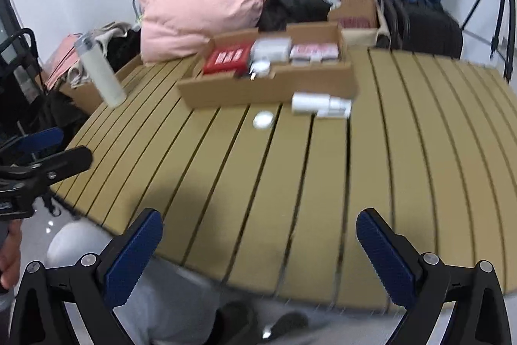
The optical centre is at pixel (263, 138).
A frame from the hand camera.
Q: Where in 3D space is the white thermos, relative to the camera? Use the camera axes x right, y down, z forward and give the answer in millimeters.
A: (-399, -170, 474)
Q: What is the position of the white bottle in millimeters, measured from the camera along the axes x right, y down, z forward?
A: (91, -55, 344)
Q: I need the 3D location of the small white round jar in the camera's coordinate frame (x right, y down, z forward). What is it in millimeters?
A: (6, -32, 369)
